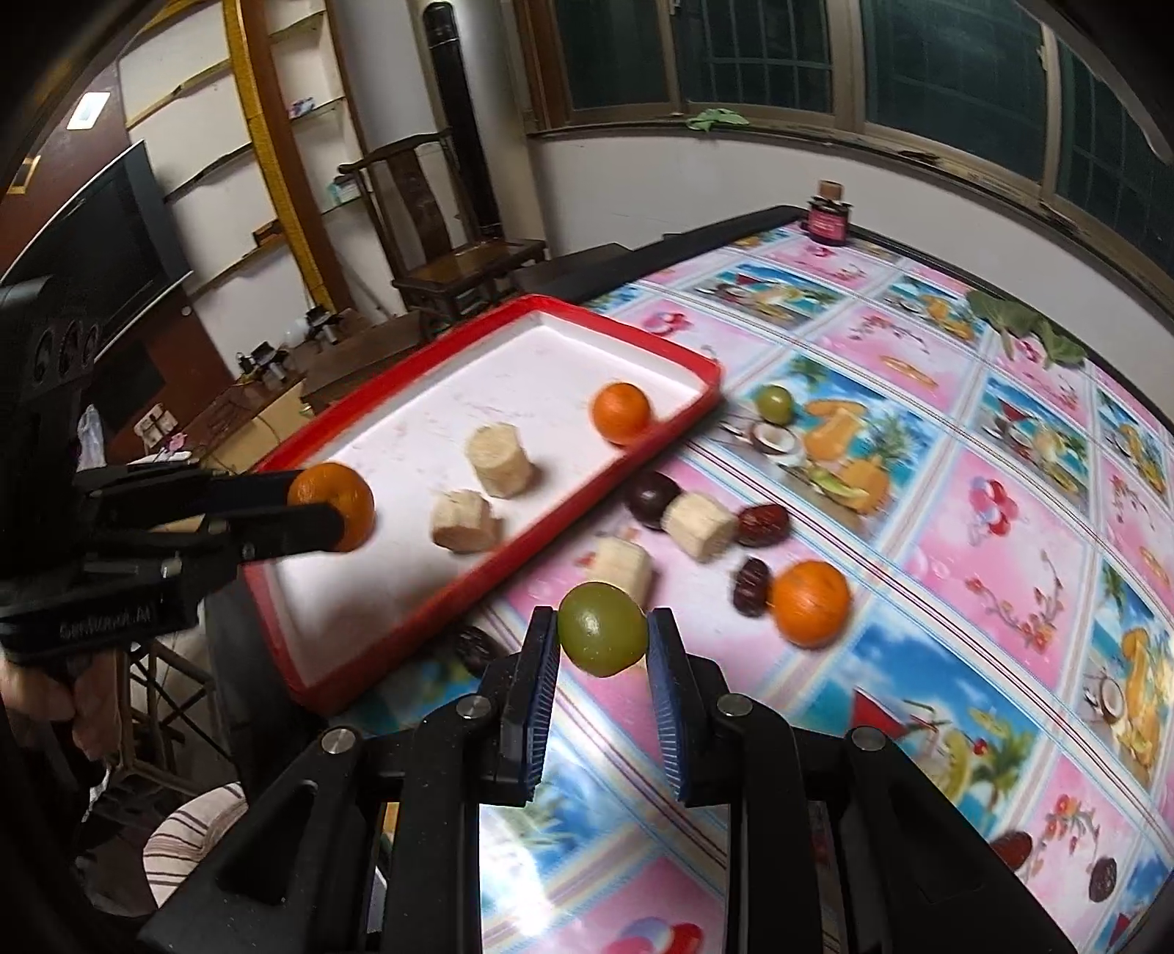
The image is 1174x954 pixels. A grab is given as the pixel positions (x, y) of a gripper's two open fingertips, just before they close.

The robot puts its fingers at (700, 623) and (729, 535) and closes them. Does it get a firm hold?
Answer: No

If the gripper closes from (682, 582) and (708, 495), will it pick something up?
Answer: Yes

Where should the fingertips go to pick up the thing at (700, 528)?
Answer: [[695, 471], [701, 598]]

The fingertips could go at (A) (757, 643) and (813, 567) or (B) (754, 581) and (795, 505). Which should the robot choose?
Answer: A

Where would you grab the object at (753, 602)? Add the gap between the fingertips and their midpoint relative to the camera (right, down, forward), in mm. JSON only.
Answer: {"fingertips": [[768, 682], [806, 547]], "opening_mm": 71, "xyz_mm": [84, 46, 184]}

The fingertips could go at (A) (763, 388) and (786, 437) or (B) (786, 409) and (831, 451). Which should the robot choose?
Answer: A

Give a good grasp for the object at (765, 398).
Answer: [[741, 415], [805, 407]]

